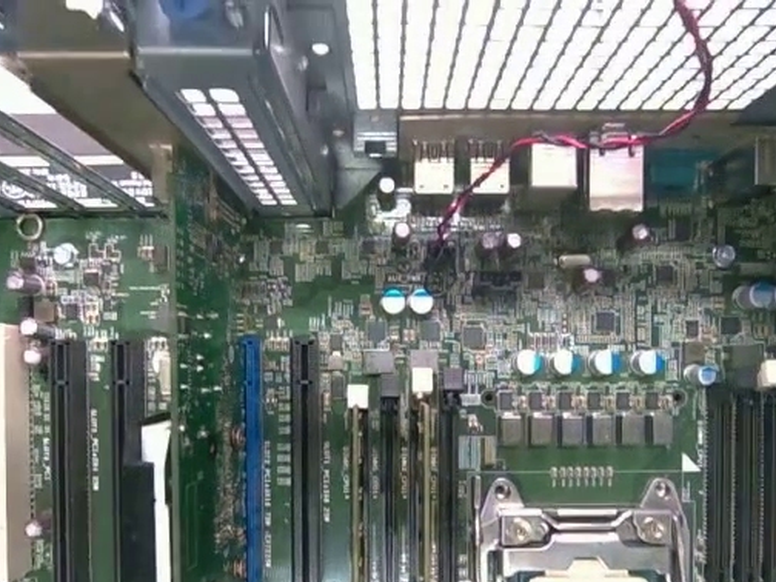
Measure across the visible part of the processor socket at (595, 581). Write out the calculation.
True size ≈ 7.2 cm
Edge pixels: (481, 581), (690, 581)
Apparent size = 690 - 481 = 209 px
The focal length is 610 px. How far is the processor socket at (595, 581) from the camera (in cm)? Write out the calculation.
Depth = focal length * true size / apparent size = 610 * 7.2 / 209 = 21.0 cm
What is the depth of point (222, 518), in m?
0.175
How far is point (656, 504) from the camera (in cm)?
21.1
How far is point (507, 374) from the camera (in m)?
0.212
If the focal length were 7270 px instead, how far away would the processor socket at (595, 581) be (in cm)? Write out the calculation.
Depth = focal length * true size / apparent size = 7270 * 7.2 / 209 = 250.4 cm
